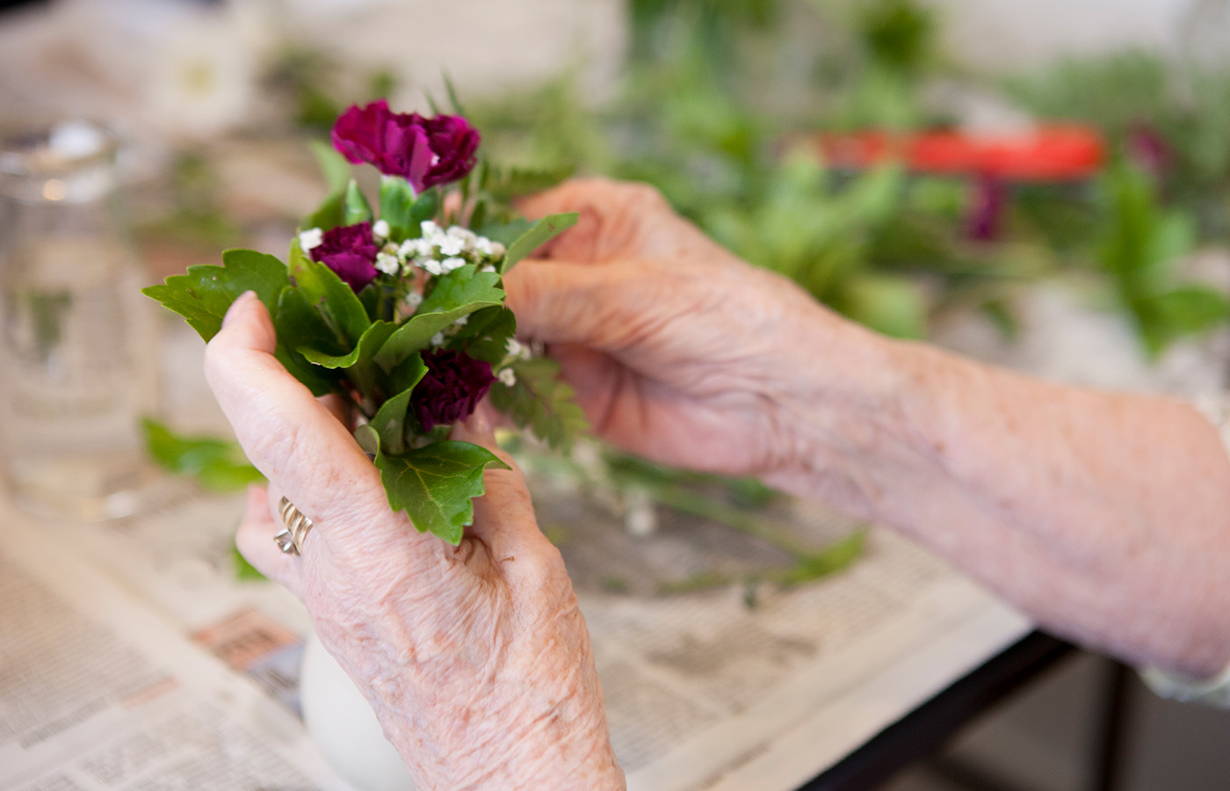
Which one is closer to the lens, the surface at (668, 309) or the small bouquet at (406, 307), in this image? small bouquet at (406, 307)
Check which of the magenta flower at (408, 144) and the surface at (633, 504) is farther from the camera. surface at (633, 504)
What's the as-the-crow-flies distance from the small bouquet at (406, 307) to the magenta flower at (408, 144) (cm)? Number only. 4.7
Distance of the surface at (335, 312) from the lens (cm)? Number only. 45.4
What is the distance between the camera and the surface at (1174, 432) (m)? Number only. 0.605
